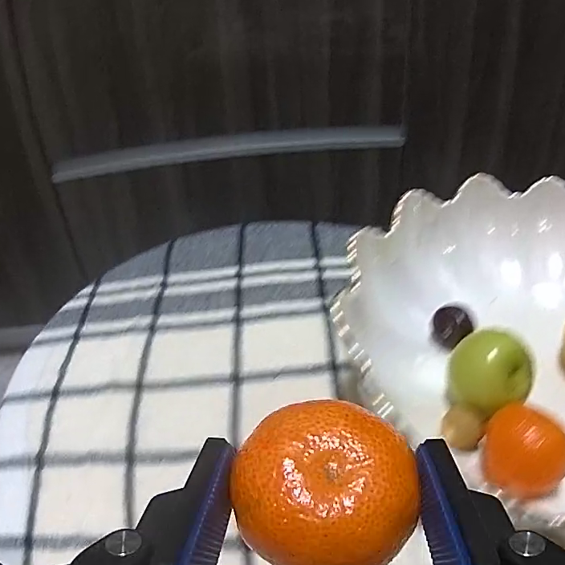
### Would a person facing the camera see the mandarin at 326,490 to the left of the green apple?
no

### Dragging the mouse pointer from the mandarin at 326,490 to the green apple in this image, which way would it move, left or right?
right

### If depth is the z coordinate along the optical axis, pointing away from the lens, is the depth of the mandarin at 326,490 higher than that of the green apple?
no

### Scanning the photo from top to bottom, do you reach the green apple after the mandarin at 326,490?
no

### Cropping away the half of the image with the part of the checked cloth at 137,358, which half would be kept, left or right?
right

